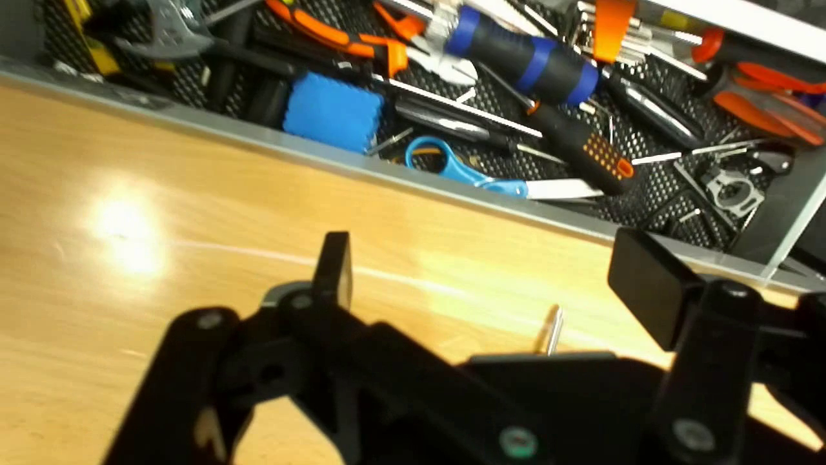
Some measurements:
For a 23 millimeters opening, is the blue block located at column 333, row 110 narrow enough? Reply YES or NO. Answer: NO
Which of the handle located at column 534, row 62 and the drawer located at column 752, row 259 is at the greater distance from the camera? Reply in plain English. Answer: Depth comparison of the handle located at column 534, row 62 and the drawer located at column 752, row 259: the farther is the drawer.
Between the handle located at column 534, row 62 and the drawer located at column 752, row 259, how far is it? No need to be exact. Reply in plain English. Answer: The vector from the drawer located at column 752, row 259 to the handle located at column 534, row 62 has a length of 279 millimeters.
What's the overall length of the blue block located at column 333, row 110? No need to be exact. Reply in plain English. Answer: The overall length of the blue block located at column 333, row 110 works out to 69 millimeters.
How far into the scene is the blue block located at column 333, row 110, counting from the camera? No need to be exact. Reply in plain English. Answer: From the viewpoint of this photo, the blue block located at column 333, row 110 is 363 millimeters away.
